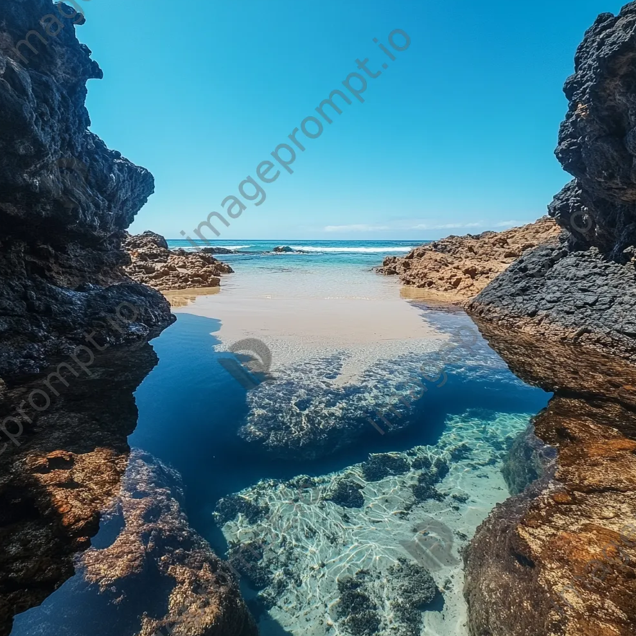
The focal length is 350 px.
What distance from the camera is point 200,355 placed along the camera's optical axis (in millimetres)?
8366

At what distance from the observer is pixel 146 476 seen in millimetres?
4095

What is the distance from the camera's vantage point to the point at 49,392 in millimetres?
5731

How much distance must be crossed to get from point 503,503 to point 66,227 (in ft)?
33.8

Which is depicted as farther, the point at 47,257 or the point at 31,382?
the point at 47,257

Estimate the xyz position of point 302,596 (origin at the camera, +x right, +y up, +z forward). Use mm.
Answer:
(-136, -2450, 3101)

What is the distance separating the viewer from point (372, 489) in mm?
4312

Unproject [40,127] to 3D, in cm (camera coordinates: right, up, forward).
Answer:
(-481, 330, 618)

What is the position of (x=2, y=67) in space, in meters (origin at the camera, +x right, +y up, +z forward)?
(-4.57, 3.62, 5.17)

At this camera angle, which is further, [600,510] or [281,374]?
[281,374]

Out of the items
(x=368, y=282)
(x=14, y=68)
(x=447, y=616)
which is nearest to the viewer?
(x=447, y=616)

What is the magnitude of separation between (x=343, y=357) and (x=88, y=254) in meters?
8.16

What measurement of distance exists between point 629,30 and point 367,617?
10308mm

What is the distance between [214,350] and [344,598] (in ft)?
21.4

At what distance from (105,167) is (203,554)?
35.3 feet

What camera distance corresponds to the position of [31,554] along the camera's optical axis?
2860 millimetres

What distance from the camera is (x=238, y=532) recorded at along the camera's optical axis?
3.70 metres

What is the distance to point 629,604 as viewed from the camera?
7.86 ft

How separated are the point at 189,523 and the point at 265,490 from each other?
923mm

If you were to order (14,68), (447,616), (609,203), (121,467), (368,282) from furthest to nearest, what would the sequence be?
(368,282) > (609,203) > (14,68) > (121,467) > (447,616)

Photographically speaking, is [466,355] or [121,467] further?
[466,355]

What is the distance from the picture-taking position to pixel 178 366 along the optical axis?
769 centimetres

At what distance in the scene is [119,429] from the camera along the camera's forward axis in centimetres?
503
